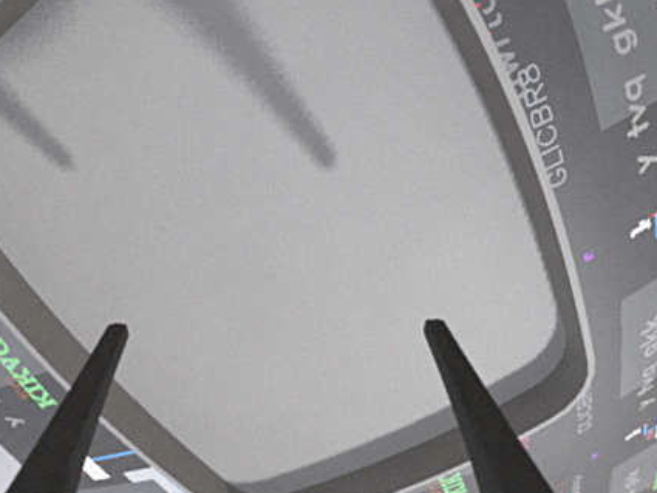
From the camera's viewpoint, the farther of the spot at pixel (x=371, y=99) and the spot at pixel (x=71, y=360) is the spot at pixel (x=71, y=360).
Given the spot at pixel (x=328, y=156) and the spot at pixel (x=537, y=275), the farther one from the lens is the spot at pixel (x=537, y=275).
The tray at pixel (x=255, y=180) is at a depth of 6.7 inches.
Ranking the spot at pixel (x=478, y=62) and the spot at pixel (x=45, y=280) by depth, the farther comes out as the spot at pixel (x=45, y=280).
